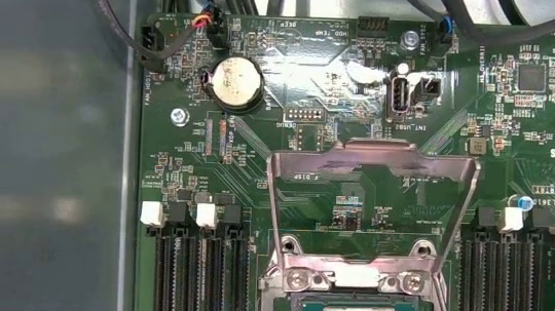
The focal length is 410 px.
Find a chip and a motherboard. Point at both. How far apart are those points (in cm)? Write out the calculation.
Chip: pixel (530, 73), depth ≈ 17.1 cm
Motherboard: pixel (459, 188), depth ≈ 17.0 cm
Difference across the image ≈ 5.8 cm
Depth difference = 17.1 - 17.0 = 0.1 cm
Total distance = sqrt(difference across the image^2 + depth difference^2) = sqrt(5.8^2 + 0.1^2) = 5.8 cm
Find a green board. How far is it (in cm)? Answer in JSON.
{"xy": [501, 111], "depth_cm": 17.1}
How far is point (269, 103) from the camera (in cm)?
17.0
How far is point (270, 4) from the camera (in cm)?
18.4
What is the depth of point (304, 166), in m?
0.167
